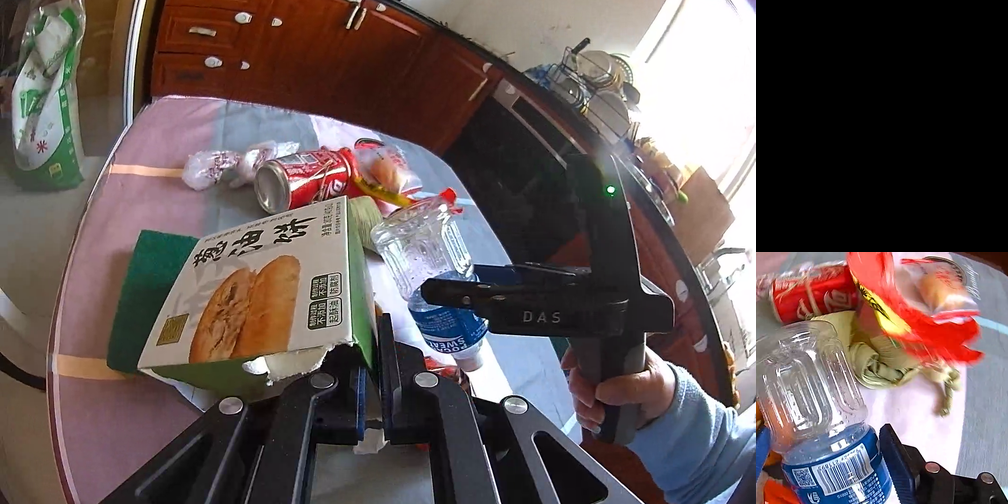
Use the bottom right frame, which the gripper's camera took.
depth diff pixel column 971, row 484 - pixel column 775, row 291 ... -0.10m.
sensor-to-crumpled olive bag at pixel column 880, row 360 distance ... 0.17m.
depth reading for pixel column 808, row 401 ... 0.09m.
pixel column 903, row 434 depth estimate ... 0.18m.
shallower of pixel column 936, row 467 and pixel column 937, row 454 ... Pixel column 936, row 467.
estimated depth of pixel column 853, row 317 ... 0.18m.
